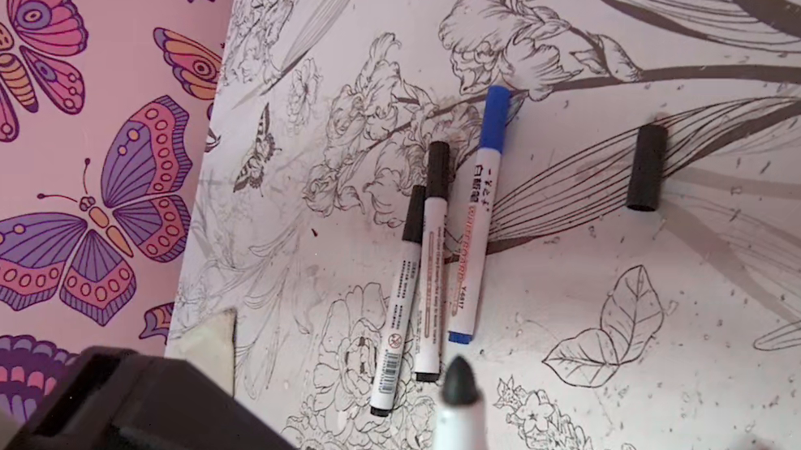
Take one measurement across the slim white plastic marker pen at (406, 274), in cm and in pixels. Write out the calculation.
Physical span ≈ 13.4 cm
Endpoints: (379, 415), (424, 188)
Span in pixels = √((424 - 379)² + (415 - 188)²) = 231 px
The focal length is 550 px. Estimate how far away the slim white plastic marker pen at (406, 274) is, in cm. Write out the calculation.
Depth = focal length × physical span / span in pixels = 550 × 13.4 / 231 = 31.9 cm
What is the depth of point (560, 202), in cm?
28.1
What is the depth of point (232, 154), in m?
0.568
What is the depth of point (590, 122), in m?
0.276
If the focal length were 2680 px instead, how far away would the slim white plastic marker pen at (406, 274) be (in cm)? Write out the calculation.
Depth = focal length × physical span / span in pixels = 2680 × 13.4 / 231 = 155.5 cm
